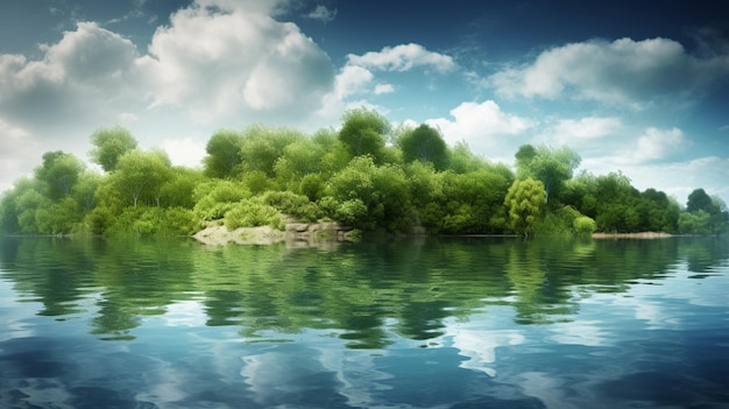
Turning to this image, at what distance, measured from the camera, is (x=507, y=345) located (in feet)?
30.7

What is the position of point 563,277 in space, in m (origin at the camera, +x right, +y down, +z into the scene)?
(7.00, 2.59, 20.56)

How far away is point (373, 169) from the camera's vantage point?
242 ft

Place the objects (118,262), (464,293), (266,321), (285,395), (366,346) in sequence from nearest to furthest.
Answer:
(285,395) < (366,346) < (266,321) < (464,293) < (118,262)

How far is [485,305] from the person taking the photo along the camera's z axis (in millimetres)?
13469

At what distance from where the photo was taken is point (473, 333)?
10.2 m

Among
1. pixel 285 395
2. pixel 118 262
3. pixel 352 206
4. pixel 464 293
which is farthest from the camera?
pixel 352 206

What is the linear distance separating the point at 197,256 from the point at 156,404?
27.2m

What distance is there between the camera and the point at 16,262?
29734 millimetres

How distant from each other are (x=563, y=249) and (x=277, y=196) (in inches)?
1444

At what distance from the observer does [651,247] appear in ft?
161

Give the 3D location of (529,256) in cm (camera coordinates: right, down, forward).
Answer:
(936, 298, 3309)

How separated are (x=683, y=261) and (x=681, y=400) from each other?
26.8 m

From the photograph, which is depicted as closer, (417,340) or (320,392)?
(320,392)

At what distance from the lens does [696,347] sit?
9469 mm

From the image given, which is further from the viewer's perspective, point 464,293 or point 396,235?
point 396,235

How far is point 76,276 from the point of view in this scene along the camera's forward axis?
21.1 meters

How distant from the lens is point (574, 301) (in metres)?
14.5

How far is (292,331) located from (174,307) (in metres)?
4.29

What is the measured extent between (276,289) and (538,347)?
914 centimetres

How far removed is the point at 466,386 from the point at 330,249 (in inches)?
1360

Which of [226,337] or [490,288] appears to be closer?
[226,337]

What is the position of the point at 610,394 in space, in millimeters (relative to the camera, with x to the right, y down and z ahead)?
(2933, 2260, 6941)
